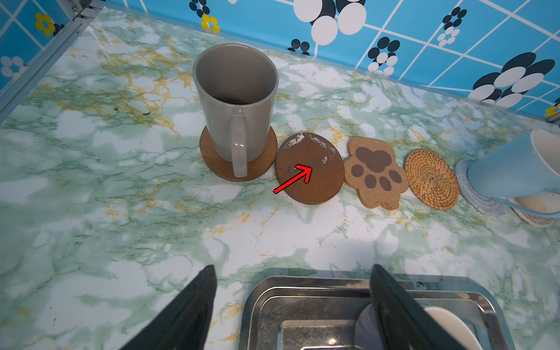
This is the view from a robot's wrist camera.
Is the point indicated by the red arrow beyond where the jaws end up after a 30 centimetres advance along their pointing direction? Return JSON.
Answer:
{"answer": false}
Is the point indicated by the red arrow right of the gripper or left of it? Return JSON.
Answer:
{"answer": "right"}
